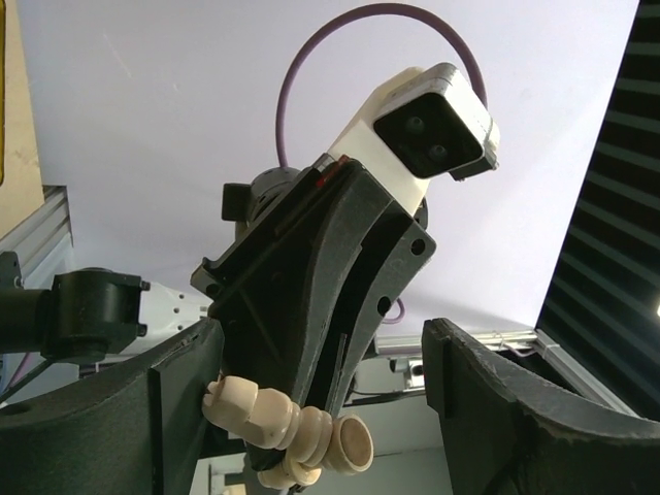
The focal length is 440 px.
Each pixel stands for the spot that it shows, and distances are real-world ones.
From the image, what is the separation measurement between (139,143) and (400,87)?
22.44 inches

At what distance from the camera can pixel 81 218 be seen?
2.301 feet

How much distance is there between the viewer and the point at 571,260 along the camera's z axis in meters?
2.39

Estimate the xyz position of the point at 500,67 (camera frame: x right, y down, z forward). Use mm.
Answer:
(288, -303, 731)

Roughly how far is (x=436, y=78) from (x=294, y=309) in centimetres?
11.4

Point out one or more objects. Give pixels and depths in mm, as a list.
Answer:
- knight (263, 407): 127 mm

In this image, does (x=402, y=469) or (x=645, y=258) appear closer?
(x=645, y=258)

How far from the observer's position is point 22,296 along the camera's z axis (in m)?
0.43

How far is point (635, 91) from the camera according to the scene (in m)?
2.01

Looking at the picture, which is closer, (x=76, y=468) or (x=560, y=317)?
(x=76, y=468)

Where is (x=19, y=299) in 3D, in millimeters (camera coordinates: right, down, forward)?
(-295, 50, 431)

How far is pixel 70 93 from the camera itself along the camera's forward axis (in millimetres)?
629

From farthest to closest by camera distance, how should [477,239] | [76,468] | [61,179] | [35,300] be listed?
[477,239], [61,179], [35,300], [76,468]

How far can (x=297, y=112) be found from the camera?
69.9cm

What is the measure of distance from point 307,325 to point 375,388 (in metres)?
0.82

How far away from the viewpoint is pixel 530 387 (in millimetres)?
84

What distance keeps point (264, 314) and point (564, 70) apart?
0.79 meters

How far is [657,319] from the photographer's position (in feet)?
6.28
